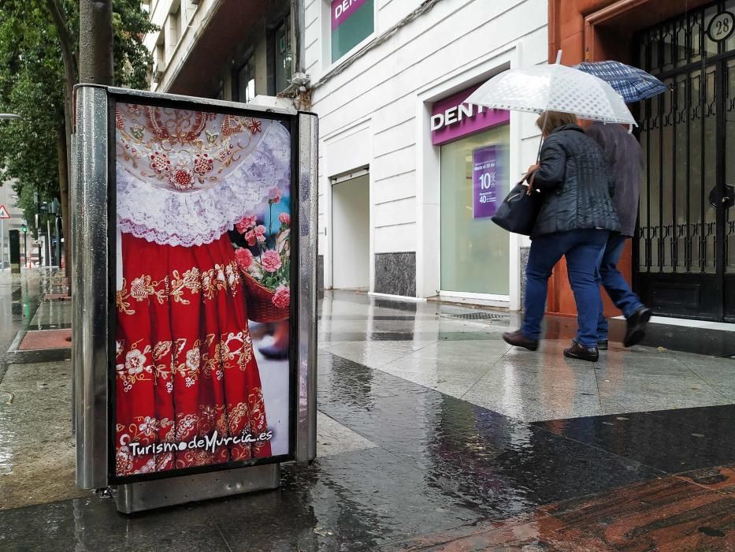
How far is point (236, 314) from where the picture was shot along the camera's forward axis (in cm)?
235

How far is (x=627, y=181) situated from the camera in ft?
17.3

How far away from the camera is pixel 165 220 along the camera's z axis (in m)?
2.21

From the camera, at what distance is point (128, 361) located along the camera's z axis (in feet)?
7.20

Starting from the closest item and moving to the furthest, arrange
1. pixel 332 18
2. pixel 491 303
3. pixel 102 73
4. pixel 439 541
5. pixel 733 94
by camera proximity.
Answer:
pixel 439 541
pixel 102 73
pixel 733 94
pixel 491 303
pixel 332 18

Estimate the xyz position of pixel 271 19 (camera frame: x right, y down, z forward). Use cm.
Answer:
(-285, -760, 1936)

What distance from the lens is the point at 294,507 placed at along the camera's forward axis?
235 centimetres

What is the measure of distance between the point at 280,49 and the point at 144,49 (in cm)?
387

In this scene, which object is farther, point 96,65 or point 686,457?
point 96,65

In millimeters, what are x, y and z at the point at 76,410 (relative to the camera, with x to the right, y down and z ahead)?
(-970, 447, 2174)

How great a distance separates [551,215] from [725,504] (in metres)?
2.77

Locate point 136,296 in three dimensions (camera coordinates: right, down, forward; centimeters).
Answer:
(-77, 7, 219)

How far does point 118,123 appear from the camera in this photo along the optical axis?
2127 mm

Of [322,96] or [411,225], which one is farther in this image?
[322,96]

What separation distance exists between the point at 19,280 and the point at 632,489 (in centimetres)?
2793

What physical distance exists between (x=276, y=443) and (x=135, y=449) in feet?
1.67

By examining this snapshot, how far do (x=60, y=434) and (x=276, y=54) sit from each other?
58.8ft

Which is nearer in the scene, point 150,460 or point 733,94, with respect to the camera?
point 150,460

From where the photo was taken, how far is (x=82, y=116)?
2051mm

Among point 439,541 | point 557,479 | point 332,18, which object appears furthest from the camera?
point 332,18

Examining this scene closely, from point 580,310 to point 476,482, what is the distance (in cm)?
282

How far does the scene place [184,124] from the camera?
7.29 feet

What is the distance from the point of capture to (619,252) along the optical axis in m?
5.51
